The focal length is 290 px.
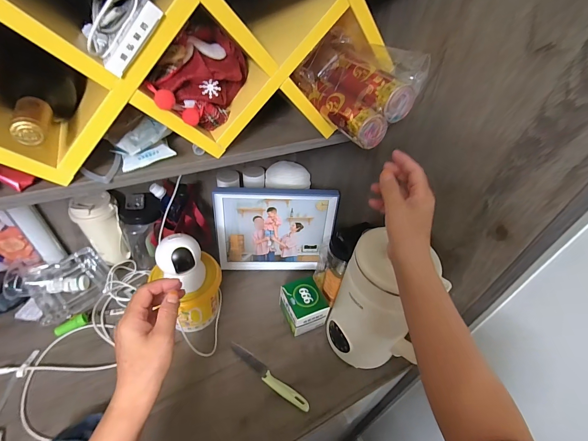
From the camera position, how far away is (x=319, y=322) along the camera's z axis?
2.093ft

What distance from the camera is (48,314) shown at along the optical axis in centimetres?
59.5

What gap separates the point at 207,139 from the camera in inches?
15.36

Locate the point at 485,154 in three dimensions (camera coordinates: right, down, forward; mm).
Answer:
(245, -85, 370)

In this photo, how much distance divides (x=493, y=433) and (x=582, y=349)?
0.187 meters

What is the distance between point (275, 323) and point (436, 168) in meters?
0.458

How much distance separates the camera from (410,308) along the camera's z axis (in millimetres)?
340

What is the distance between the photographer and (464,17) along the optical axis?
1.157ft

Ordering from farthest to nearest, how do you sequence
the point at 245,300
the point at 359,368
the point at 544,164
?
1. the point at 245,300
2. the point at 359,368
3. the point at 544,164

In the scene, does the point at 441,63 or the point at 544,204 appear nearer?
the point at 544,204

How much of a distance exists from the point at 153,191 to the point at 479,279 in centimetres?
63.9

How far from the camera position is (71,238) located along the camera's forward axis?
70.0 centimetres

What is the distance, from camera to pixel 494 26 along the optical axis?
0.325 m

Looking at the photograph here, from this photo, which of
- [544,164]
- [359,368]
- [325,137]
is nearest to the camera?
[544,164]

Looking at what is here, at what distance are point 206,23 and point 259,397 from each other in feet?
1.995

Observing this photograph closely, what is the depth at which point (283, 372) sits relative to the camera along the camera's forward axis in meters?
0.566

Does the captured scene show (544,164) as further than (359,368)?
No

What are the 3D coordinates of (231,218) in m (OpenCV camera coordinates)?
(-0.145, -0.005, 0.670)

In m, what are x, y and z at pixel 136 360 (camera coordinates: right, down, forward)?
(-0.162, 0.143, 0.296)

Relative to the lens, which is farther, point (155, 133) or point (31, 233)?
point (31, 233)

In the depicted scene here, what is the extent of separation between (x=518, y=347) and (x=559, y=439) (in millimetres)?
127

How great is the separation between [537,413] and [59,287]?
0.922 meters

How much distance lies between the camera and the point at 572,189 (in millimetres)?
303
